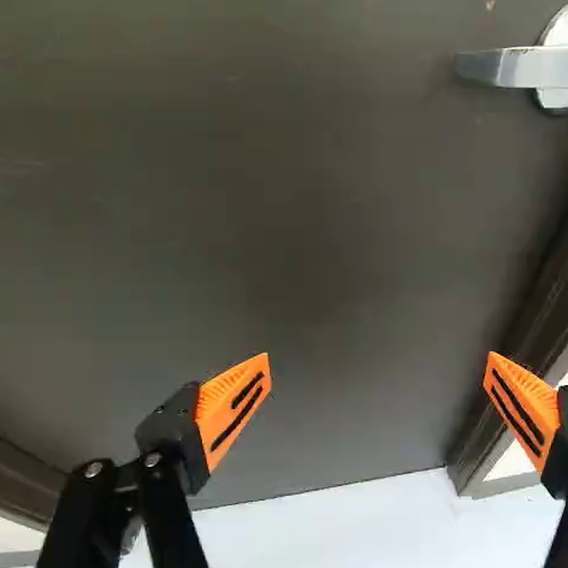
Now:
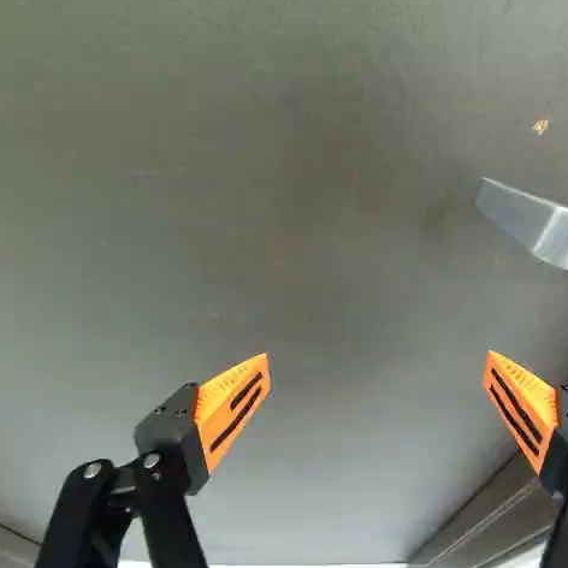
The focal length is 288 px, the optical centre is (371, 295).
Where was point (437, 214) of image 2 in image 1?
[432, 84]
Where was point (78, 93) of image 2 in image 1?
[195, 24]
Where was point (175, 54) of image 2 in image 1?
out of view
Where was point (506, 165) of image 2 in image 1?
[472, 37]
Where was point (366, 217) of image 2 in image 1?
[385, 93]
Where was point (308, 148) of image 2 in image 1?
[344, 44]
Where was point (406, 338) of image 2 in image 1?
[422, 201]
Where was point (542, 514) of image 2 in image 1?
[548, 347]
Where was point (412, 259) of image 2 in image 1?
[419, 125]
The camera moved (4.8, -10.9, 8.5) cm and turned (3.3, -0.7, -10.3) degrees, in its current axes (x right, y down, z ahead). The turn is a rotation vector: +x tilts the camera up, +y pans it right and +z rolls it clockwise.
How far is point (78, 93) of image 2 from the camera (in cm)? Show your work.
Match in image 1: (195, 24)
Lens distortion: too large to triangulate
Estimated depth ≈ 12.8 cm
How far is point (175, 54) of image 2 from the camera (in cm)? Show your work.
Match in image 1: out of view, so can't triangulate
Estimated depth ≈ 12.2 cm
